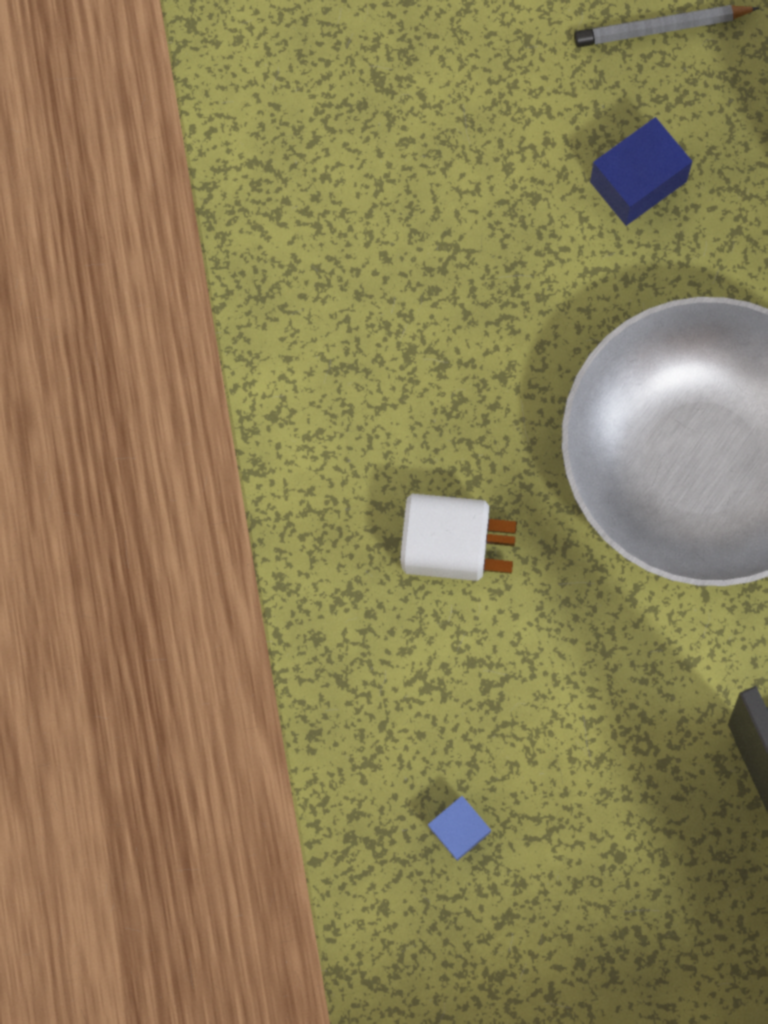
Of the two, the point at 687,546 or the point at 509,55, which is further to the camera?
the point at 509,55

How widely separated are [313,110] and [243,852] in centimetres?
94.4

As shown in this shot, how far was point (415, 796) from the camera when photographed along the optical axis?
114.0cm

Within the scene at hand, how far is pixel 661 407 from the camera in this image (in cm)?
117.4

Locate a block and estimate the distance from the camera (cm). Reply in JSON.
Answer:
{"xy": [640, 171], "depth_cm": 117.4}

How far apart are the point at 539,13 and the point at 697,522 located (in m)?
0.312

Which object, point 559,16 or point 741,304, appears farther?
point 559,16

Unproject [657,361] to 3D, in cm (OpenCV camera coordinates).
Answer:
(15.0, -8.3, 116.9)

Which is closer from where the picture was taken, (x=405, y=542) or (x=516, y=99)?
(x=405, y=542)

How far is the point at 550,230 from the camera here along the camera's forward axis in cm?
120.3

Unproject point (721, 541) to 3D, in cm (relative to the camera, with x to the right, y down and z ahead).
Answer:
(18.3, 1.6, 115.4)

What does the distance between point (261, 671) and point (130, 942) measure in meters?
0.278

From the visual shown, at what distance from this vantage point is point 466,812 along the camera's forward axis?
1114 millimetres

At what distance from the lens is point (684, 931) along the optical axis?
1.120 m

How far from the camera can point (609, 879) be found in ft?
3.698

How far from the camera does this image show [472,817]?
3.653ft

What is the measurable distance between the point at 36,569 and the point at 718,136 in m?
1.025

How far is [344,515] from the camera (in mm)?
1173
